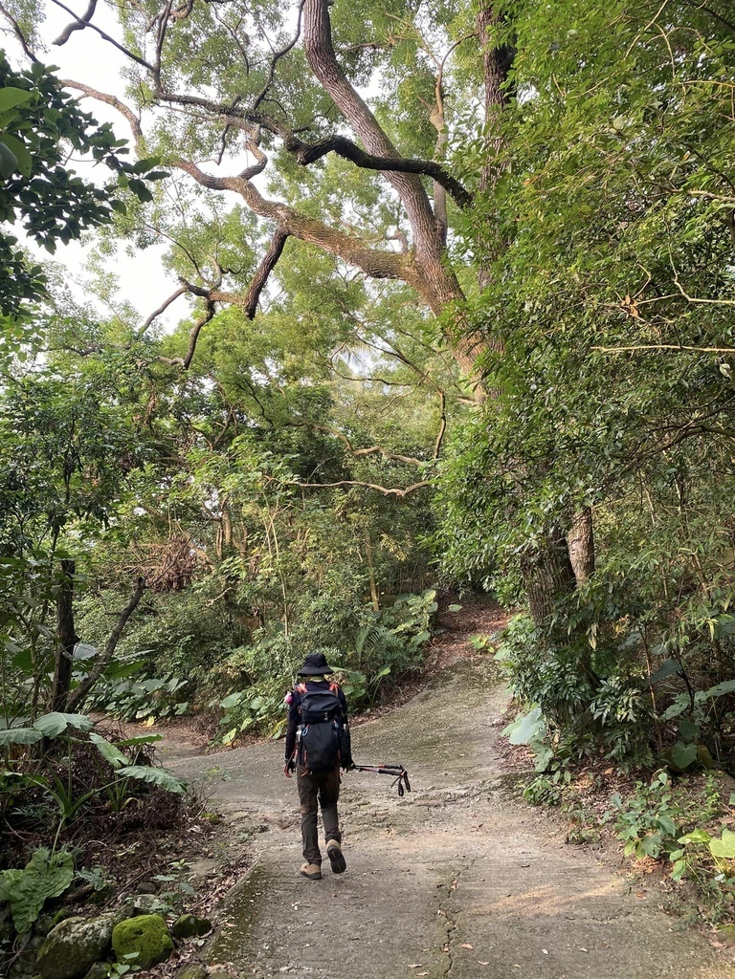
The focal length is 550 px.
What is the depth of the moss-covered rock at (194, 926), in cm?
332.2
